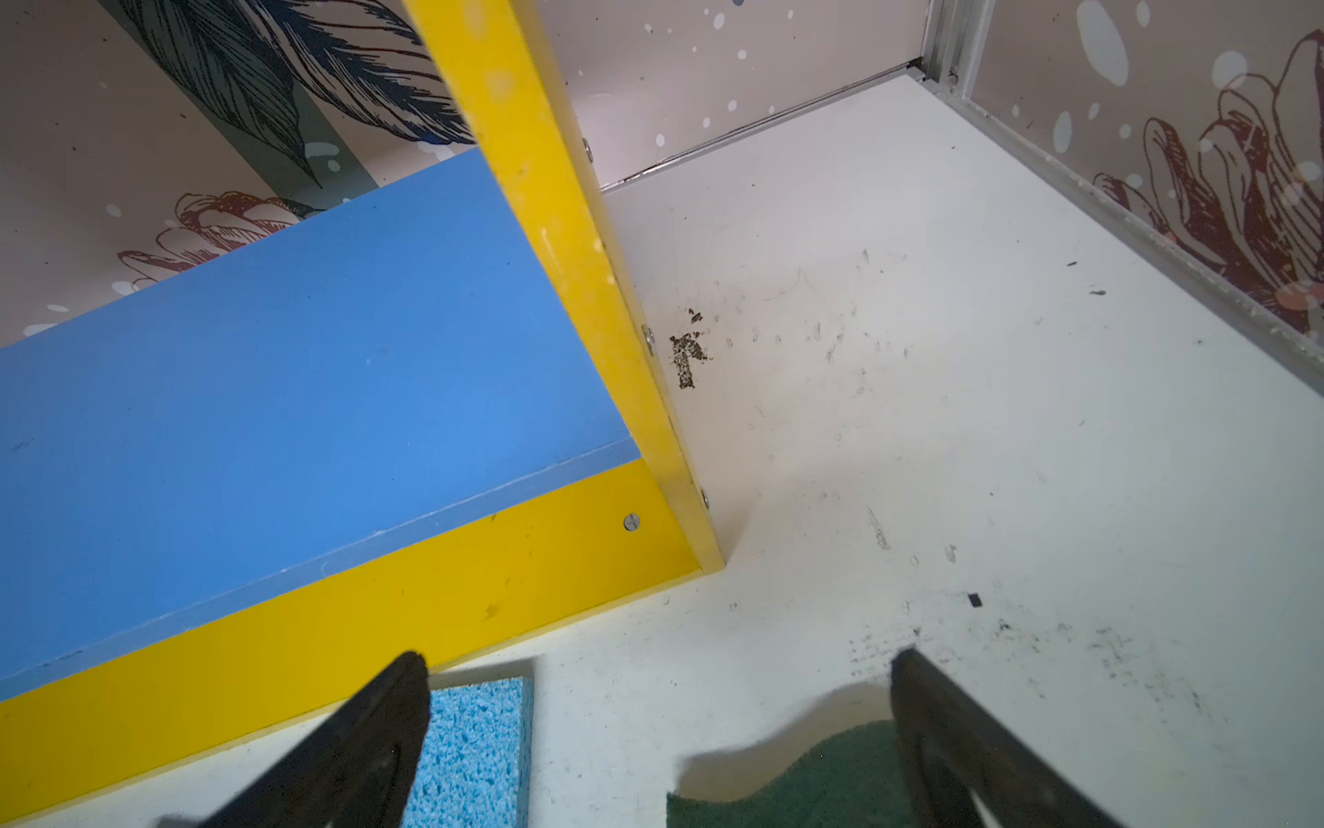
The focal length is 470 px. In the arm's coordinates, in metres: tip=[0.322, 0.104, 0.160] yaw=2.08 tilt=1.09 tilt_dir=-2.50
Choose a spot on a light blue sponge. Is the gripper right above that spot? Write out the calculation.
Light blue sponge: pixel (471, 780)
Going straight down, the gripper lands at: (732, 717)
Error right in the image ~ -0.122 m
Error up in the image ~ -0.022 m
Image right, in the arm's axes = (cos(yaw), sin(yaw)) = (cos(2.08), sin(2.08)) = (-0.487, 0.873)
Image up, in the arm's axes = (-sin(yaw), cos(yaw)) = (-0.873, -0.487)
Move = error right * image right + error up * image up = -0.122 * (-0.487, 0.873) + (-0.022) * (-0.873, -0.487) = (0.079, -0.096) m
Target = tip + move = (0.322, 0.104) + (0.079, -0.096) = (0.401, 0.008) m
Length of the move = sqrt(0.079**2 + (-0.096)**2) = 0.124 m
Lined up (within 0.02 m)? 0.124 >= 0.02, so no
